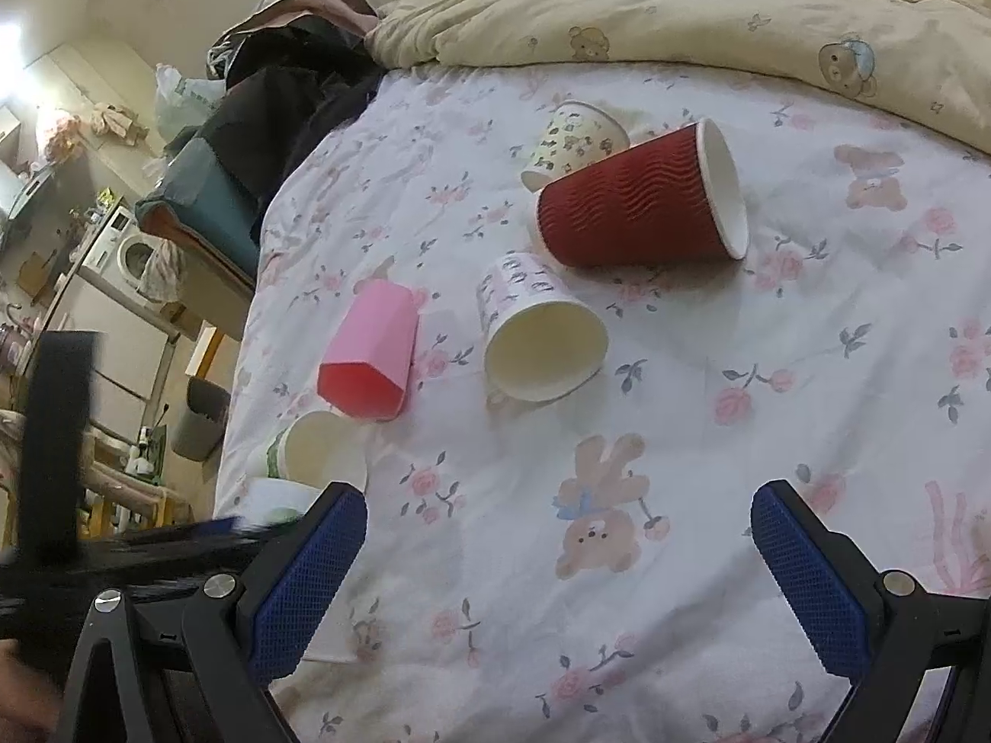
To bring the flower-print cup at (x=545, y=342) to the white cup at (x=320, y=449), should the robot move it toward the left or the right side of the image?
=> left
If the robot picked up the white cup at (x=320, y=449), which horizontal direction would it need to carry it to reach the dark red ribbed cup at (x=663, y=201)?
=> right
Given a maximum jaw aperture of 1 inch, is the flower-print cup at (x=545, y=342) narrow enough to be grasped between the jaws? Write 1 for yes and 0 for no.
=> 0
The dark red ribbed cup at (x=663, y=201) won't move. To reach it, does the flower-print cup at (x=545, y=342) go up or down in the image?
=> up
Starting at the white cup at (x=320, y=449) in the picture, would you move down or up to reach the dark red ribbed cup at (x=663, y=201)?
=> up
